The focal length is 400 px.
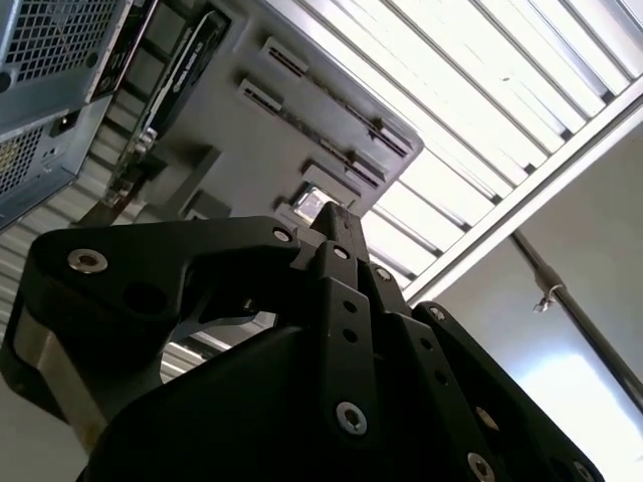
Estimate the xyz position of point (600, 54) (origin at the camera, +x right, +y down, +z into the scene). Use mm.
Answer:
(224, -148, 314)

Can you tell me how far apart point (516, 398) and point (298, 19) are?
0.30 m

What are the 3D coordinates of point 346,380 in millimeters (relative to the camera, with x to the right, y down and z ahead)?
(4, 24, 69)

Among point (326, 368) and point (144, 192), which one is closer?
point (326, 368)

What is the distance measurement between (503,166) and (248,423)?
1.201 ft

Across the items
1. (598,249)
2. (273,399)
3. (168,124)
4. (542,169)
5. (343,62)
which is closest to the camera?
(273,399)

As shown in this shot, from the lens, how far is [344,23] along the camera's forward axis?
1.002ft

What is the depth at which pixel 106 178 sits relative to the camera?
0.38 metres

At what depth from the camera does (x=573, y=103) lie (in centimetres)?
33.5

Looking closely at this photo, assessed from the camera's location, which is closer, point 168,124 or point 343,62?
point 168,124

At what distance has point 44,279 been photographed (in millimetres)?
65

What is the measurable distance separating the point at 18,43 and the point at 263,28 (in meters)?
0.17

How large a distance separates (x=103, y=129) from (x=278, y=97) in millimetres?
164

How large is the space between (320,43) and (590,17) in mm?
206

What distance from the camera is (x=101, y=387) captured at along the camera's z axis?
2.51 inches

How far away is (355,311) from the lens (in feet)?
0.30

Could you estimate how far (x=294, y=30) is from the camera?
0.31 m

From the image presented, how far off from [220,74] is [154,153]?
9.6 centimetres

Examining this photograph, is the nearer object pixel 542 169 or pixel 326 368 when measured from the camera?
pixel 326 368

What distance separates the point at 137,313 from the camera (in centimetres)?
6.8

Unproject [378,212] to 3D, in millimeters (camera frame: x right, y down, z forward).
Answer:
(57, -28, 392)

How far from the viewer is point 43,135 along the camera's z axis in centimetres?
29.4

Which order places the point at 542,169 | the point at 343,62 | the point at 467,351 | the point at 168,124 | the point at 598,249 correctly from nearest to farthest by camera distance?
the point at 467,351 < the point at 168,124 < the point at 343,62 < the point at 542,169 < the point at 598,249
